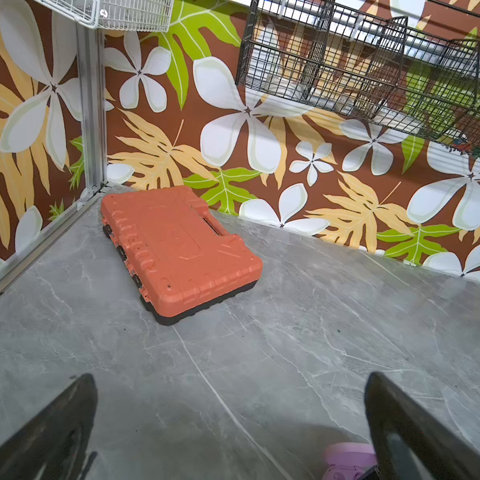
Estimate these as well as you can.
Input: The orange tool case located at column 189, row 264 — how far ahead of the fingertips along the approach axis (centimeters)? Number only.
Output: 28.7
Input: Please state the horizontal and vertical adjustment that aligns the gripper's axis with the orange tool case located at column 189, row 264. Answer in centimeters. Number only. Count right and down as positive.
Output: [-5.6, 12.9]
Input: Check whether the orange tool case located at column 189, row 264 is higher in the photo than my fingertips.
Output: yes
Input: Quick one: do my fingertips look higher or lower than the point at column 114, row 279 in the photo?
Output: lower
